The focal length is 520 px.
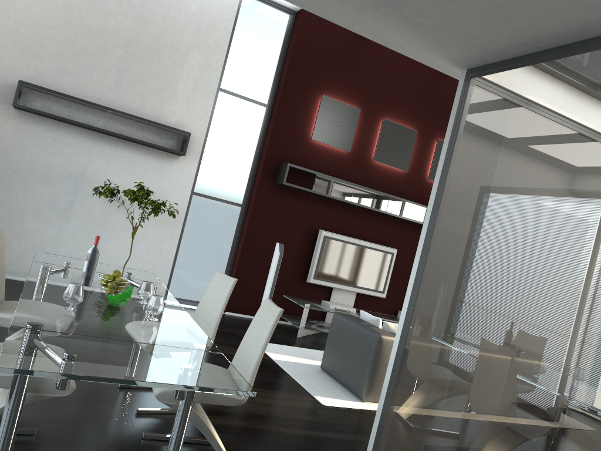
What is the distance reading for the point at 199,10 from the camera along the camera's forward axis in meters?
6.86

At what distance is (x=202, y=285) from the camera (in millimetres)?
7451

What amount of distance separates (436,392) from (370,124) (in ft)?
18.7

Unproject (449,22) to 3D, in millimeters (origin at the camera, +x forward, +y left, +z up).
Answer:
(2816, -805, 1097)

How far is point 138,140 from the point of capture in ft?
21.0

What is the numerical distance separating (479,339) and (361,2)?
193 centimetres

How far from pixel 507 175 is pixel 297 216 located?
16.4 feet

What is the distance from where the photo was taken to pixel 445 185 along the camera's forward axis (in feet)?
10.9

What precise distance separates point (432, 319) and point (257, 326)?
1.06m

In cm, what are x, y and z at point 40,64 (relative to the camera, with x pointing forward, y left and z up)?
(617, 308, 190)

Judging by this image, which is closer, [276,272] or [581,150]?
[581,150]

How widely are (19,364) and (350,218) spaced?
6.59 m

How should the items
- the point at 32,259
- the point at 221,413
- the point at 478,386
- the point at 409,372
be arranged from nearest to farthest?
1. the point at 478,386
2. the point at 409,372
3. the point at 221,413
4. the point at 32,259

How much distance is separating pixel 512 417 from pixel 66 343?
206 cm

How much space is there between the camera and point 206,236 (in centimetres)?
740

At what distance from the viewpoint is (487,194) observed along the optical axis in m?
2.99

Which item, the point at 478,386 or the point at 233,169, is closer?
the point at 478,386

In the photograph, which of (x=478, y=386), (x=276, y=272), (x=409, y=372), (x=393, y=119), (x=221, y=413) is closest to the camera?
(x=478, y=386)

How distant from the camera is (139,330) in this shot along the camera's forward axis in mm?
2589

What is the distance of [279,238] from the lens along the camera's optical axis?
25.1 feet

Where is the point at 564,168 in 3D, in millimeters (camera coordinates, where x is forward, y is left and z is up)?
(2567, -1304, 279)

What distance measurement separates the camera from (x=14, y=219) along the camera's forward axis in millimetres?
6206
